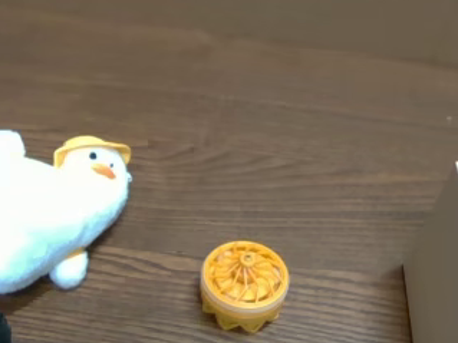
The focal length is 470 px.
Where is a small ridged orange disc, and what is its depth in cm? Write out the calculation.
Location: (244, 270)
Opposite edges: (201, 280), (286, 290)
Span in pixels = sqrt((286 - 201)^2 + (290 - 280)^2) = 86 px
True span ≈ 4.9 cm
Depth = focal length * true span / span in pixels = 470 * 4.9 / 86 = 26.8 cm
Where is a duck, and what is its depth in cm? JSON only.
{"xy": [5, 214], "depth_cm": 23.6}
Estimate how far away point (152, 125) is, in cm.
42.1
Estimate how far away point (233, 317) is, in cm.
25.8
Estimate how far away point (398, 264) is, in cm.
32.5
